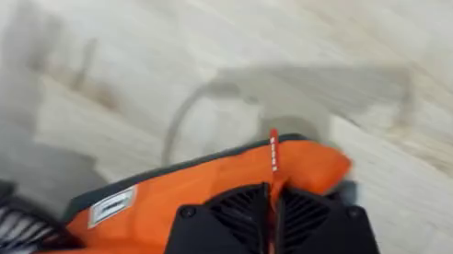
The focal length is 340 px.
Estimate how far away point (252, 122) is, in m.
0.29
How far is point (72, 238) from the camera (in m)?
0.23
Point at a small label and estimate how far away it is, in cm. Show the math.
Pixel: (115, 202)
Edges: (89, 218), (134, 192)
Span in pixels = √((134 − 89)² + (218 − 192)²) = 52 px
Physical span ≈ 3.7 cm
Distance from the camera = focal length × physical span / span in pixels = 340 × 3.7 / 52 = 24.2 cm
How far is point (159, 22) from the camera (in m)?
0.27
